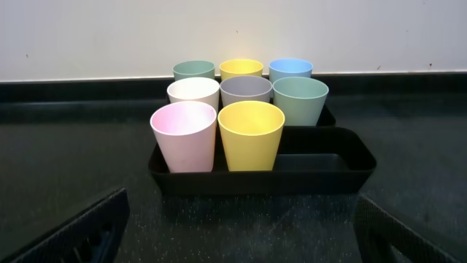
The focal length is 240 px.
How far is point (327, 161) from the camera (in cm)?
35.2
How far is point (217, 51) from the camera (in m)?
0.546
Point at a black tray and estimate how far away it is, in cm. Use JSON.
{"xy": [325, 164], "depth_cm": 34.7}
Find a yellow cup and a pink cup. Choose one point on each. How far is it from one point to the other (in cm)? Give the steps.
Yellow cup: pixel (252, 120), depth ≈ 33.9 cm
Pink cup: pixel (182, 121), depth ≈ 33.2 cm
Offset across the image ≈ 9.8 cm
Depth offset = 33.9 − 33.2 = 0.7 cm
Total distance = √(offset across the image² + depth offset²) = √(9.8² + 0.7²) = 9.8 cm
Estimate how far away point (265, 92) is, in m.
0.355
